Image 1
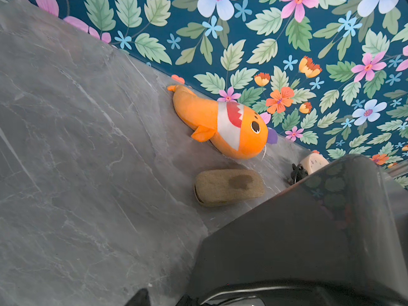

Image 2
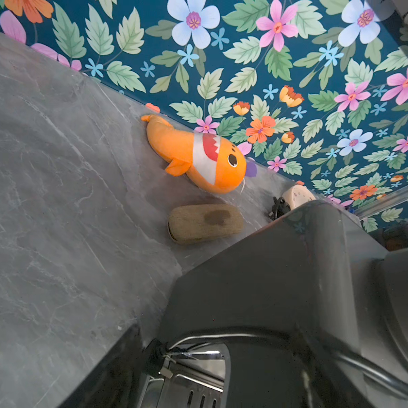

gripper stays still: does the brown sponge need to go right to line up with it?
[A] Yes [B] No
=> A
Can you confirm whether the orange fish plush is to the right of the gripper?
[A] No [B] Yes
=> A
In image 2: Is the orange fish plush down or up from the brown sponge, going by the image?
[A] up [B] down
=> A
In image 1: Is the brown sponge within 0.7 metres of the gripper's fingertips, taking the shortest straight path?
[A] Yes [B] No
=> A
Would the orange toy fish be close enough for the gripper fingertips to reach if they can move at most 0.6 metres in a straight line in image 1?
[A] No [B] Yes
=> B
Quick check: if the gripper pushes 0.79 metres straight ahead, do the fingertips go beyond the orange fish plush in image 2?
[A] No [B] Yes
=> B
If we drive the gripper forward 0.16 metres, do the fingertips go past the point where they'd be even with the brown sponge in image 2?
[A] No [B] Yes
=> A
